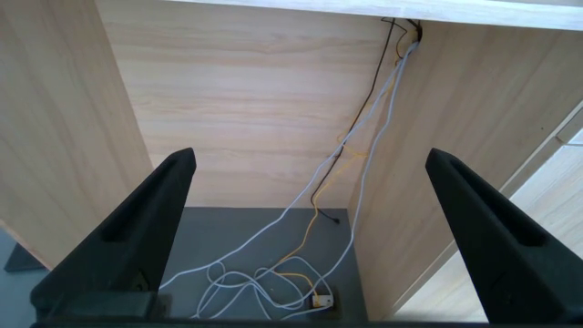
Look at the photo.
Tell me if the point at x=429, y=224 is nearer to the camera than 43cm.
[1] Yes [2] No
[2] No
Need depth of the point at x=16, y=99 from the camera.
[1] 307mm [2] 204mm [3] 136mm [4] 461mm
[4] 461mm
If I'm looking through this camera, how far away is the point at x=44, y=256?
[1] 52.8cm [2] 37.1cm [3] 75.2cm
[1] 52.8cm
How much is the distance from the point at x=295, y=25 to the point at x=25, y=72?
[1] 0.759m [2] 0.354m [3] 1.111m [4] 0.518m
[4] 0.518m
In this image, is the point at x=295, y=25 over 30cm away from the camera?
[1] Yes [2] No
[1] Yes
